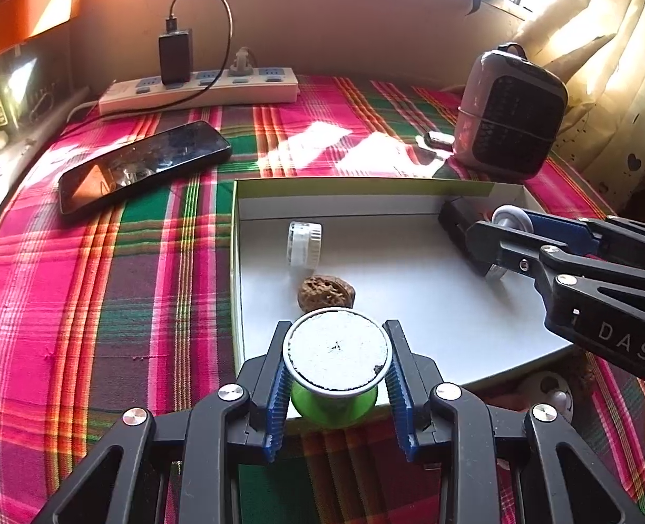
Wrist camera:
Of pixel [195, 428] and pixel [215, 253], nearest the camera position is pixel [195, 428].
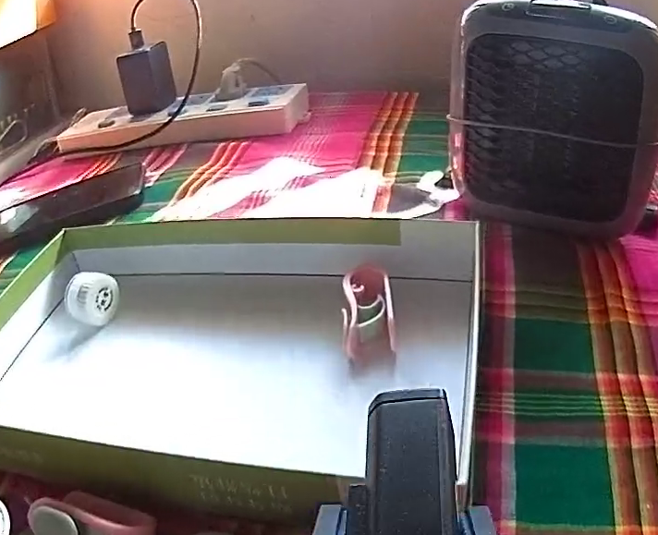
Of pixel [532, 495] and pixel [241, 443], nearest the camera position is pixel [532, 495].
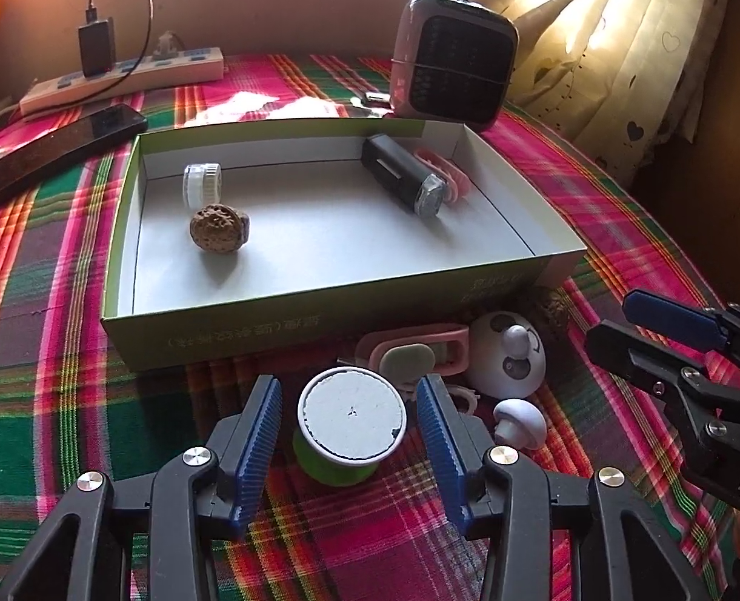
Of pixel [216, 190] and pixel [277, 469], nearest the camera position is pixel [277, 469].
